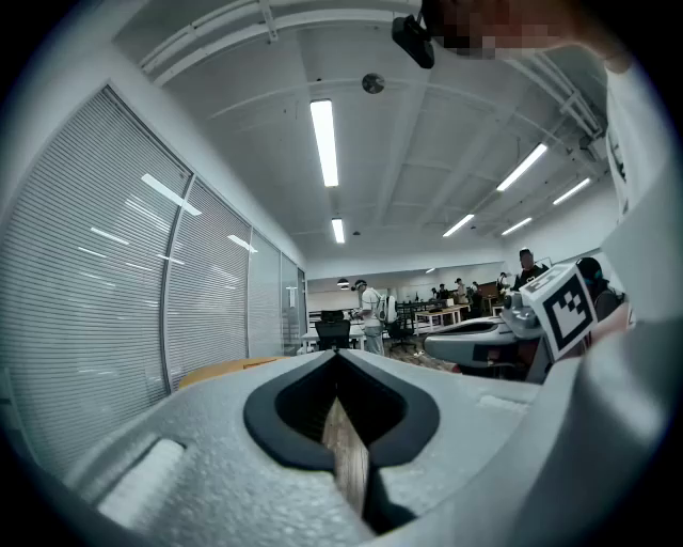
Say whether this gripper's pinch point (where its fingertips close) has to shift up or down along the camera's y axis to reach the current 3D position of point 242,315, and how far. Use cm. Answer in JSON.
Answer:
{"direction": "down", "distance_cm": 47.5}

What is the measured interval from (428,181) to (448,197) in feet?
3.322

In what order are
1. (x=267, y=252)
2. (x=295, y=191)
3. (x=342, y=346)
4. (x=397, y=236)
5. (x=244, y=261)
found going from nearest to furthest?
(x=244, y=261)
(x=342, y=346)
(x=267, y=252)
(x=295, y=191)
(x=397, y=236)

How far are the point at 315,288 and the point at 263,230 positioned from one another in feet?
12.520

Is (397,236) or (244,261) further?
(397,236)

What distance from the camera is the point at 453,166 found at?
271.3cm

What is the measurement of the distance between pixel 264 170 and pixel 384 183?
99.37 inches

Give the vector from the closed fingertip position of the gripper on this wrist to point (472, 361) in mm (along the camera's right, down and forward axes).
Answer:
(115, 30, 4)

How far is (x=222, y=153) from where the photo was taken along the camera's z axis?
1.364 m

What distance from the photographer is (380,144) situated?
92.93 inches

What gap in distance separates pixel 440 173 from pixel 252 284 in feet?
14.166

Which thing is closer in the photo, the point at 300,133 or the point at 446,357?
the point at 446,357

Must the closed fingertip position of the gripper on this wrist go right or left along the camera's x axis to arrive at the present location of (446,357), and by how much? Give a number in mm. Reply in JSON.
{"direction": "right", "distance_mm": 100}

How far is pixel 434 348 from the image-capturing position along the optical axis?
14.7cm

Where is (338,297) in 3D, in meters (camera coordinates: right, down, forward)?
(-0.080, 0.961, 6.076)

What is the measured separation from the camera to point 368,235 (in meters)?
5.428

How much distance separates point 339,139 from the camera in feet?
7.300

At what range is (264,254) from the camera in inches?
97.09

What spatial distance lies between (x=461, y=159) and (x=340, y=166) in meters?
2.559

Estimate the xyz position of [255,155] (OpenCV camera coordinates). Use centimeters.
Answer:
(-137.7, -189.1, 208.3)

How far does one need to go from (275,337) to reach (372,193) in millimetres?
3746

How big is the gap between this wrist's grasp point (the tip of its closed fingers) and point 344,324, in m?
2.207

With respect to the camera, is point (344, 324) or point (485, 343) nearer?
point (485, 343)

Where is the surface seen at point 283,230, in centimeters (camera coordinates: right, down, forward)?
(-128.0, -93.9, 340.4)

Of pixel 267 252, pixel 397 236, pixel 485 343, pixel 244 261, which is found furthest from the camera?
pixel 397 236

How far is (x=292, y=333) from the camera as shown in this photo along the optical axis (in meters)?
3.458

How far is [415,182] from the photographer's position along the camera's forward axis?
3.282m
